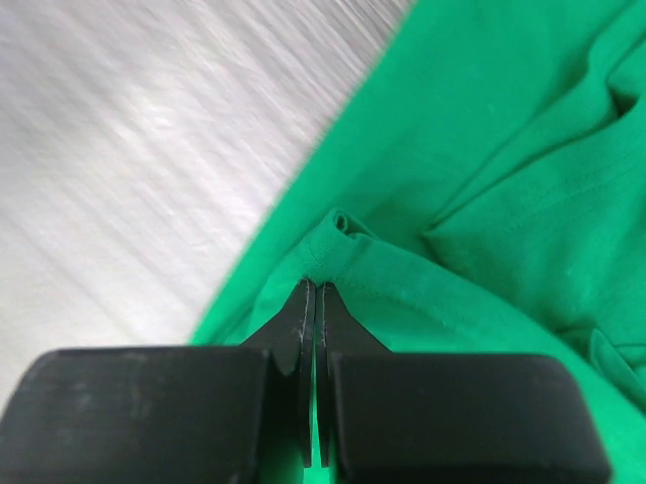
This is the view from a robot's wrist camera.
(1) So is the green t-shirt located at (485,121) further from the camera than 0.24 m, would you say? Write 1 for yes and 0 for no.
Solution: 0
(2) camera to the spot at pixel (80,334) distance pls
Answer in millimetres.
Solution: approximately 222 mm
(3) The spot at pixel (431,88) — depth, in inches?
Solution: approximately 6.5 in
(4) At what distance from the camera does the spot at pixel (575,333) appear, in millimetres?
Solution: approximately 184 mm
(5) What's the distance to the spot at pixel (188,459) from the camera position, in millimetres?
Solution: approximately 28 mm
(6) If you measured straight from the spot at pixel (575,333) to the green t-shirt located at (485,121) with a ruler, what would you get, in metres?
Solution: approximately 0.108 m
